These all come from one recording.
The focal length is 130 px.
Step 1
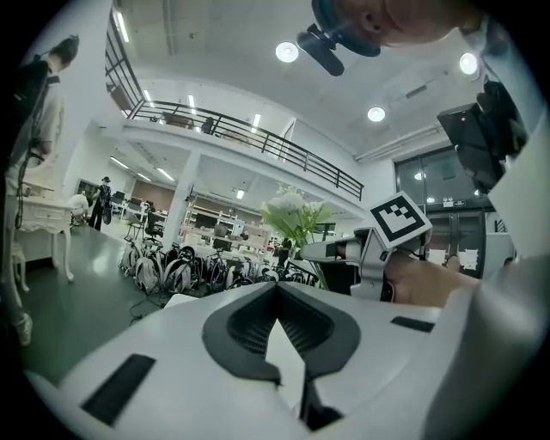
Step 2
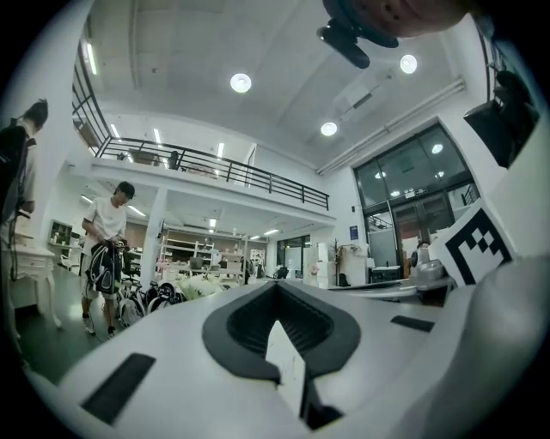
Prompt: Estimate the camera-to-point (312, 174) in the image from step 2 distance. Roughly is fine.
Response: Point (312, 174) in the image from step 2 sits about 17 feet away.

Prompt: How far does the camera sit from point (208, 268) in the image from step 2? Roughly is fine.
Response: Approximately 8 feet.

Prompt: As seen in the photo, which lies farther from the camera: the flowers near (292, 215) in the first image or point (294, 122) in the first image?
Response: It's point (294, 122) in the first image.

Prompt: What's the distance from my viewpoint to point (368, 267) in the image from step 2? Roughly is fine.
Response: I'd say 10 feet.

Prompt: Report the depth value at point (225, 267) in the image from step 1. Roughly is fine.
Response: That's 6 feet.

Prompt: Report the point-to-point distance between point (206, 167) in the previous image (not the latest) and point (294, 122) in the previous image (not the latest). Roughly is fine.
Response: Roughly 10 feet.

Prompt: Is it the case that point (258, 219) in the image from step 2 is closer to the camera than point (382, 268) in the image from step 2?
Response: No

